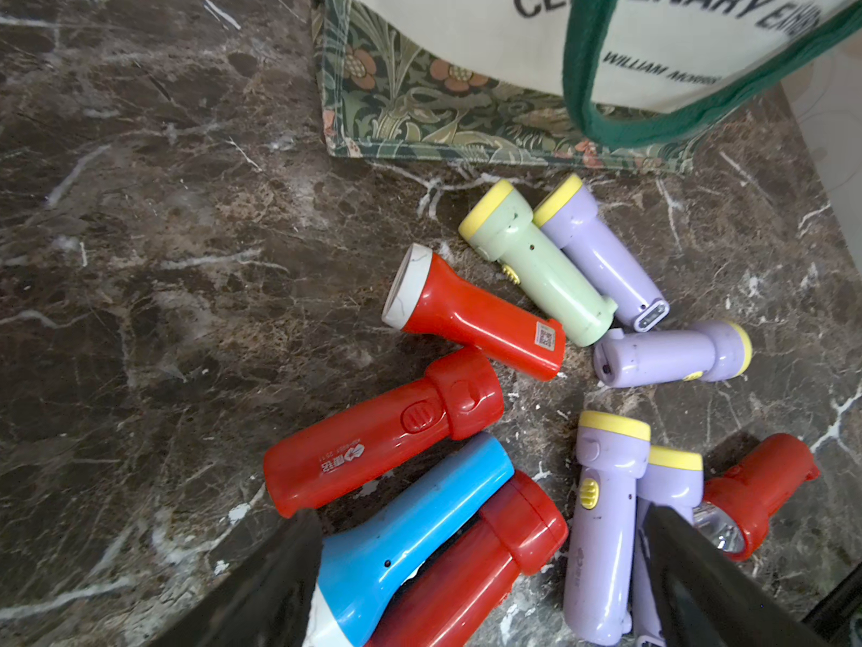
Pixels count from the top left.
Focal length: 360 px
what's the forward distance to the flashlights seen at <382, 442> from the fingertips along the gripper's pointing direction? 7.3 cm or so.
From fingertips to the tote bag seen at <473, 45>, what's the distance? Around 18.8 cm, I'd say.
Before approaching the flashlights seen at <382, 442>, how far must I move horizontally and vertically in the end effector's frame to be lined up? Move 4.9 cm left and 4.2 cm down.
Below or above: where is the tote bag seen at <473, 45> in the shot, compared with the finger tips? The tote bag seen at <473, 45> appears above the finger tips in the shot.
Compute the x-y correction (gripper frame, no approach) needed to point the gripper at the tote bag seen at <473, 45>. You'd move 0.3 cm left and 12.0 cm up.
